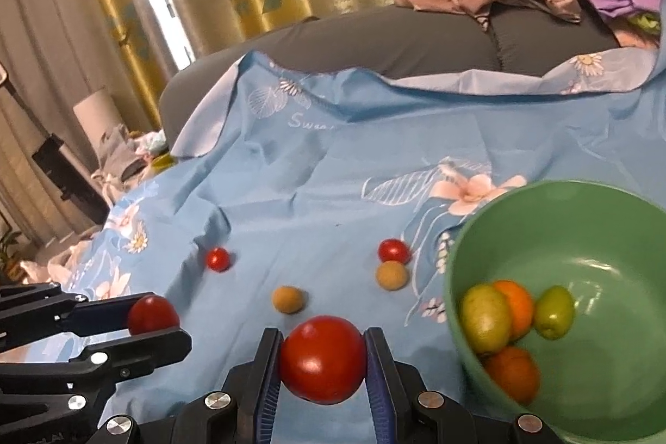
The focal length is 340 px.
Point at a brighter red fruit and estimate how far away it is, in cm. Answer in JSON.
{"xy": [323, 361], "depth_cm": 10.1}
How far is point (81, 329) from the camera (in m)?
0.137
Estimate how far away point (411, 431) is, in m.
0.071
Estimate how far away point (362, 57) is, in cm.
53.9
